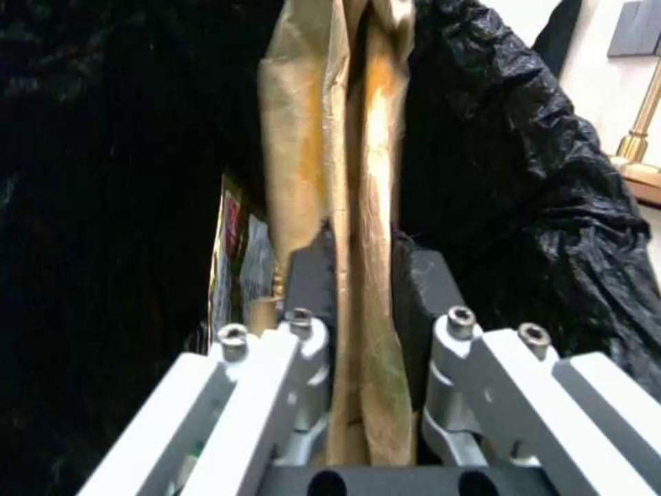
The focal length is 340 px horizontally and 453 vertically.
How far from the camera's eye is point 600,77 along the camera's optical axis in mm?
784

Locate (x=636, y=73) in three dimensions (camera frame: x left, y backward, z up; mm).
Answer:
(-669, -729, 293)

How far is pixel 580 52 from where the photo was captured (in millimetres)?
827

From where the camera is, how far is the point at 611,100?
0.76m

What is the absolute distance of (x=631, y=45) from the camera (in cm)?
74.2

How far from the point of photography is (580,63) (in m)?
0.83

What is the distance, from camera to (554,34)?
33.28 inches

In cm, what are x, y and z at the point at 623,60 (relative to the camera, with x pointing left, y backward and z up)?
(-66.0, -75.1, 32.3)

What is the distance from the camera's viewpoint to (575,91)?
829 mm

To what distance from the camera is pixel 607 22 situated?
2.579 ft

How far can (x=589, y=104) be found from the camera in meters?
0.80

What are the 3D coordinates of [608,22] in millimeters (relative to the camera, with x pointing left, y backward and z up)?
(-653, -784, 406)
